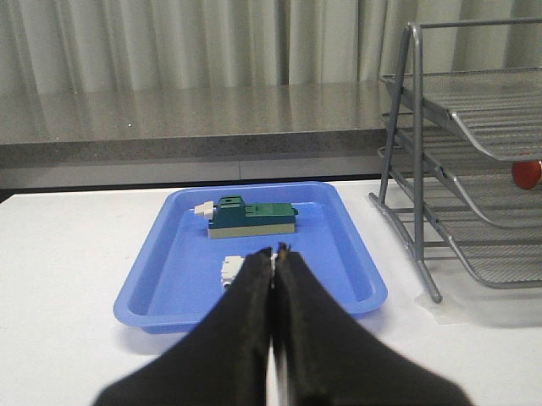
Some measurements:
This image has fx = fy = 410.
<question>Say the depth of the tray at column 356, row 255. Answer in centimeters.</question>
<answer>46.6</answer>
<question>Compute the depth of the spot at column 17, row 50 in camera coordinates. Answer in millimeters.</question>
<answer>1205</answer>
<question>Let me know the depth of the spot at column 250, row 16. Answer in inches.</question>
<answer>46.2</answer>
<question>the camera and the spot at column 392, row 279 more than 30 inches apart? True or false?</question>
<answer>False</answer>
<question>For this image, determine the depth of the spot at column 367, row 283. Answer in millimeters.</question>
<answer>418</answer>
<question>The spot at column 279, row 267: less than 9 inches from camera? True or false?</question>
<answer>True</answer>
